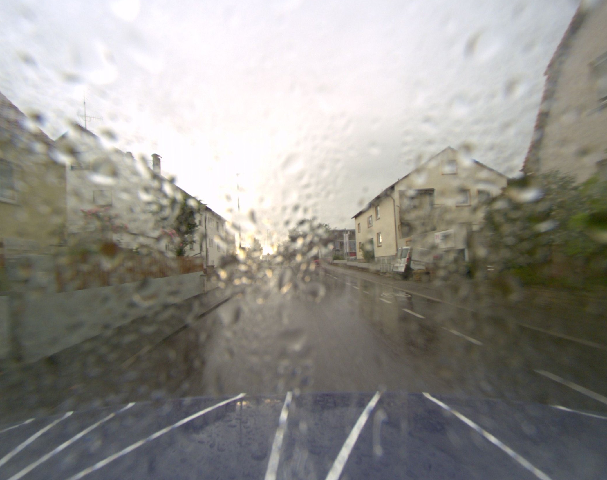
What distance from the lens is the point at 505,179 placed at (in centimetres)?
2370

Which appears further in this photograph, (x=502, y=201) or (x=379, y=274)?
(x=379, y=274)

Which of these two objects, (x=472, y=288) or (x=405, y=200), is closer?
(x=472, y=288)

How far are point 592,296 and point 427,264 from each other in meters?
7.88

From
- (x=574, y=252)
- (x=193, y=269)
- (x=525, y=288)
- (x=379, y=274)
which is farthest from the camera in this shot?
(x=379, y=274)

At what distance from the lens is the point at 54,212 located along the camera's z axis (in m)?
9.37

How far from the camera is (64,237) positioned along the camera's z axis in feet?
31.8

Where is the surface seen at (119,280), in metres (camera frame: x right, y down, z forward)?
(-4.32, 0.95, 5.93)

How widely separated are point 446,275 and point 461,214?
1237 cm

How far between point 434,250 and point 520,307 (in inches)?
405

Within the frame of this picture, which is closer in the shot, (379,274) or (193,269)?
(193,269)

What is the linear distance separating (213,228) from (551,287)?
1236 inches

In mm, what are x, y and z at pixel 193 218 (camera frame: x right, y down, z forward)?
(-4635, -866, 10935)

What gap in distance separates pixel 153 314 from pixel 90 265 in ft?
8.32

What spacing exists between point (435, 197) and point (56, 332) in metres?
25.2

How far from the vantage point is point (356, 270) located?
79.6 ft

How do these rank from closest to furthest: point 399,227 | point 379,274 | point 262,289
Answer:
point 262,289
point 379,274
point 399,227

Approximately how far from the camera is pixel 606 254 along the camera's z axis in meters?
6.68

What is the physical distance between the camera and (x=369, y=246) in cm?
3021

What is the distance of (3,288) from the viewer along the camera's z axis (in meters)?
4.45

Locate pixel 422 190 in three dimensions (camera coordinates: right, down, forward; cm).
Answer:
(1002, -410, 2337)

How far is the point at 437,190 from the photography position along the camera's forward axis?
23.4m

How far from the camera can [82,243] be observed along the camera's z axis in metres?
11.5
